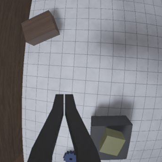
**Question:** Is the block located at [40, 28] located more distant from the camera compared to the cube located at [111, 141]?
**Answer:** Yes

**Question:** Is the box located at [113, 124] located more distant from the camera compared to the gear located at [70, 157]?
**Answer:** No

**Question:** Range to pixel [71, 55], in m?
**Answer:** Around 0.266 metres

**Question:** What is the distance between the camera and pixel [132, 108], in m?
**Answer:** Around 0.262 metres

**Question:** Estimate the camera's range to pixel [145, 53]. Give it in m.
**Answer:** Around 0.253 metres

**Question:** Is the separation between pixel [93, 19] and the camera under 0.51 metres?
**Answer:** Yes

